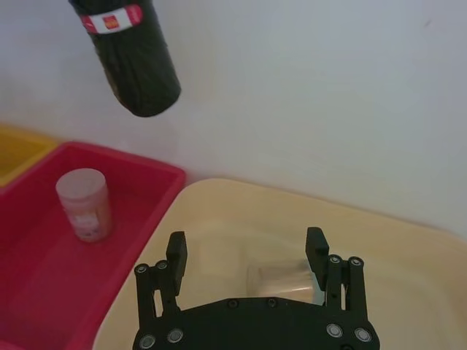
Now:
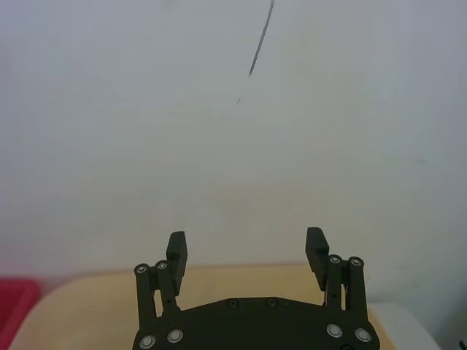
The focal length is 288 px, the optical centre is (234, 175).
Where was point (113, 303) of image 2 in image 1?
[238, 208]
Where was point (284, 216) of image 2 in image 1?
[430, 171]
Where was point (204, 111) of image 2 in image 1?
[383, 33]
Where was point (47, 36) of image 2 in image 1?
out of view
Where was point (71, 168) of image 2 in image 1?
[237, 75]
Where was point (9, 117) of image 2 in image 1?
[203, 18]
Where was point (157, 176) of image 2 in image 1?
[311, 97]
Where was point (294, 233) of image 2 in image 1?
[435, 193]
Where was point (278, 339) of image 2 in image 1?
on the gripper
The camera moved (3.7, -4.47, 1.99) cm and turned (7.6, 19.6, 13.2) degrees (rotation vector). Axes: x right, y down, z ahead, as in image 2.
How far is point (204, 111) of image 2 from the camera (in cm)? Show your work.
In image 1: (383, 33)
Lens distortion: small
With the camera's turn undone = (383, 33) rotated by (-7.6, -19.6, -13.2) degrees = (243, 72)
Parallax in x = 243 − 204 = 39 px
Pixels from centre = 243 − 234 = 9 px
Depth = (focal length × move right − pixels from centre × move ahead) / parallax = (288 × 3.7 − 9 × 1.99) / 39 = (1065.6 − 17.91) / 39 = 1047.69 / 39 = 26.9 cm
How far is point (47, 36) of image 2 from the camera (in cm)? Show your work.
In image 1: out of view, so can't triangulate
Depth ≈ 21.3 cm
